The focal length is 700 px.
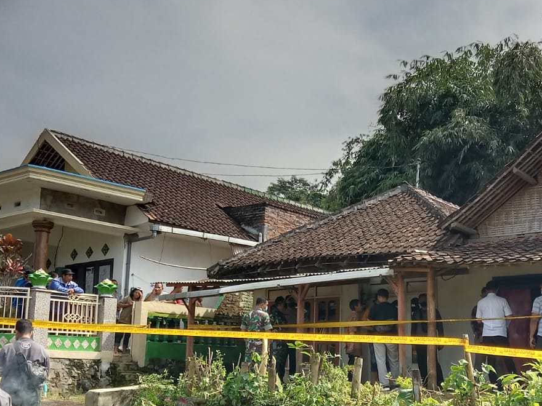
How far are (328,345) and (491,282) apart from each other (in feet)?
11.0

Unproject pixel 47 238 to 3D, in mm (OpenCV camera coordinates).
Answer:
(-5418, 893, 17399)

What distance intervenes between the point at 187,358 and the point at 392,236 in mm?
5334

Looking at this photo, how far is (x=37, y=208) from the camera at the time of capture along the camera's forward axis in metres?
16.8

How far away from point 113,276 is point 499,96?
1398cm

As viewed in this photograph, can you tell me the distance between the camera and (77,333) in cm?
1438

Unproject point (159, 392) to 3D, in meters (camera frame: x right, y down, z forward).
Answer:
(-1.49, 2.53, 9.31)

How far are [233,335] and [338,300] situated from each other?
6.79 meters

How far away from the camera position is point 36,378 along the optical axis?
729cm

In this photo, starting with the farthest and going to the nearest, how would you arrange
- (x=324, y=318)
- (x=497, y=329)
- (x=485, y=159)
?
(x=485, y=159), (x=324, y=318), (x=497, y=329)

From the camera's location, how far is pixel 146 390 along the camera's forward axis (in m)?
9.35

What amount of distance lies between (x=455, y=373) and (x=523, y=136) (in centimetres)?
1777

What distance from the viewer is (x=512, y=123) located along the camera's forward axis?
2319cm

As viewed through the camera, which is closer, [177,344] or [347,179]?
[177,344]

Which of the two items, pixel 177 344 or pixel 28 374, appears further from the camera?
pixel 177 344

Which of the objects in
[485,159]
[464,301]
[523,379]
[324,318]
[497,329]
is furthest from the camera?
[485,159]

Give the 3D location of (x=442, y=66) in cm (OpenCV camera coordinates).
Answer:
(642, -510, 2638)

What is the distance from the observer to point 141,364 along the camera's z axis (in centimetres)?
1493

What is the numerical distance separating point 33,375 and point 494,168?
18.8 metres

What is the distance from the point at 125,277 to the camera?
1780 cm

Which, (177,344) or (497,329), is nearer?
(497,329)

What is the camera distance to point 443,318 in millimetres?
13567

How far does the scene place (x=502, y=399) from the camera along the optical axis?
6705mm
